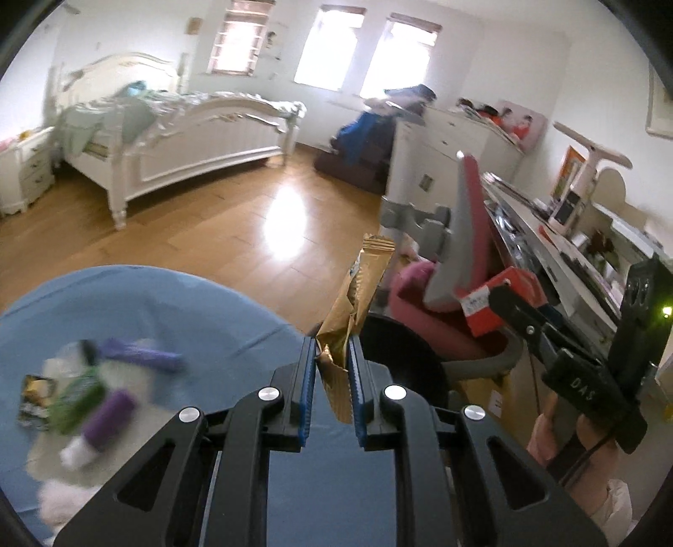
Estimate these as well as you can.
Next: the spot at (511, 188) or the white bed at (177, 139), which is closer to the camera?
spot at (511, 188)
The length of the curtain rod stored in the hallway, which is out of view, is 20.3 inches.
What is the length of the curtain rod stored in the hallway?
20.3 inches.
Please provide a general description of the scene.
The photo shows a bright bedroom with a wooden floor, a bed near the windows and a cluttered desk with a chair on the right. In the foreground, a gripper holds a slim wrapper above a covered table on which several small items rest. A hand is also visible at the right, holding another black device.
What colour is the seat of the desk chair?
The seat of the desk chair is red.
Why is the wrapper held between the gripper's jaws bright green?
It is gold-brown, not green.
